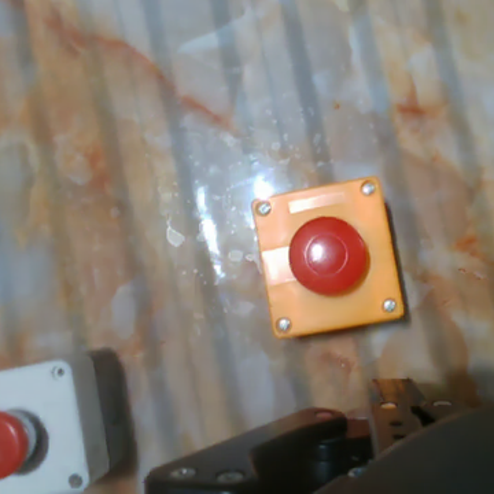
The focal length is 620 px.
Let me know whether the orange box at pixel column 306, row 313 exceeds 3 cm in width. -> Yep
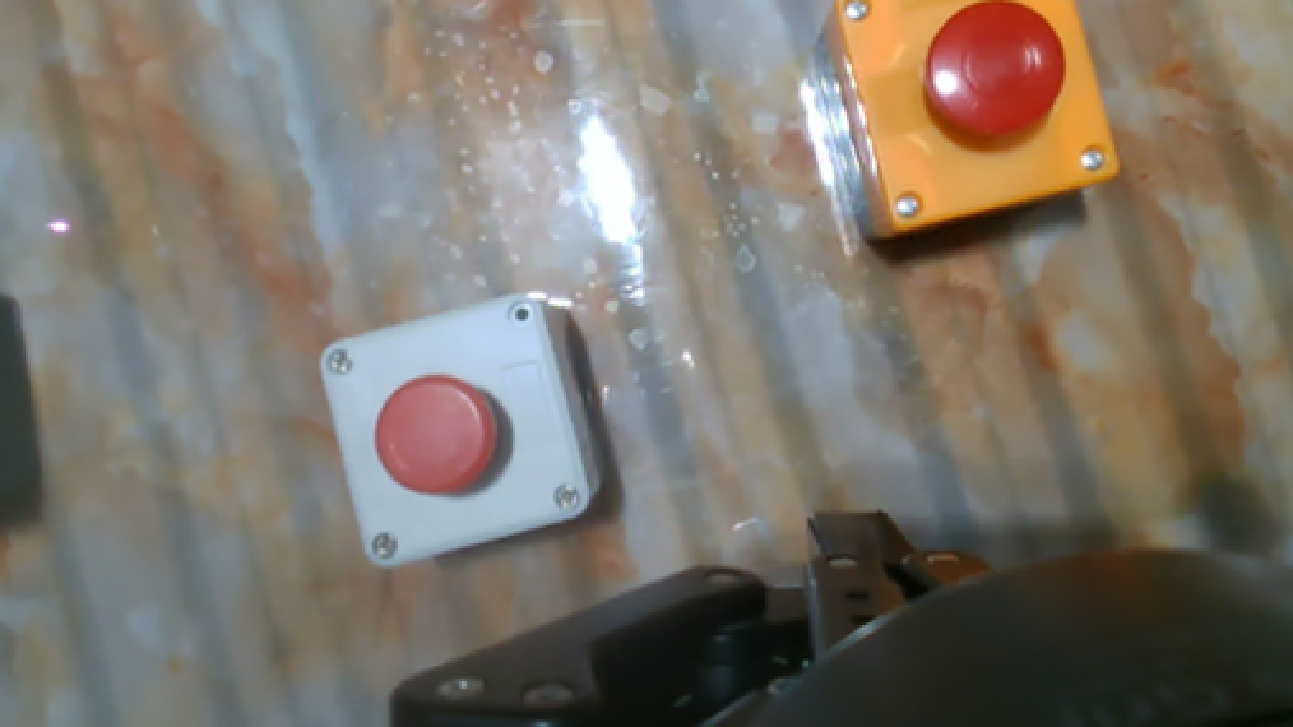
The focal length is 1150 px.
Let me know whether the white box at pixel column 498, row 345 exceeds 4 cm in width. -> Yep
